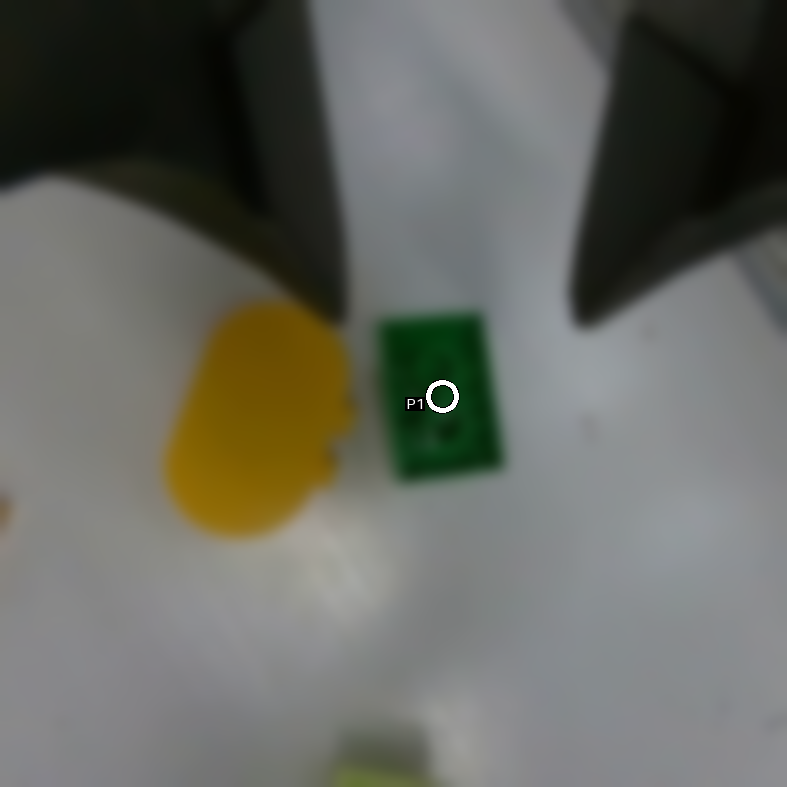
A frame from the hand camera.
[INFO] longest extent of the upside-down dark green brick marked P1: 4.7cm
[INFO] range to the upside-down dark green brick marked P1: 18.9cm
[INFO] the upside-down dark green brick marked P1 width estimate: 3.2cm
